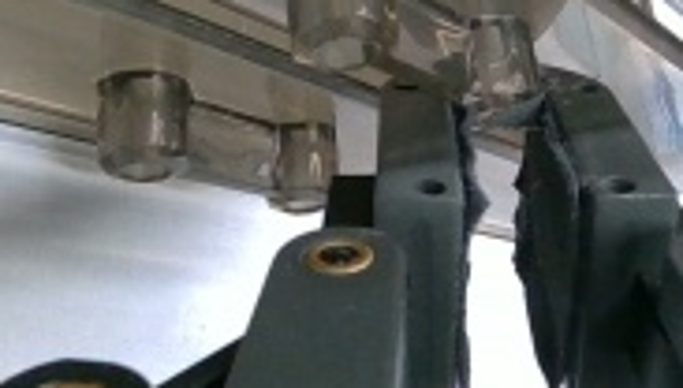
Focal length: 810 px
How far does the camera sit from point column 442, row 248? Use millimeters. ~77 mm
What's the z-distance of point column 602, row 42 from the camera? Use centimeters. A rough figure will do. ~9 cm
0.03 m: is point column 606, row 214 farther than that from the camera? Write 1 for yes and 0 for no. 1
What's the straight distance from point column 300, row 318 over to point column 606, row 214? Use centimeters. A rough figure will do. ~3 cm
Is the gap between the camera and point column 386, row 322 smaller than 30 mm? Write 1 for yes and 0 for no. 0
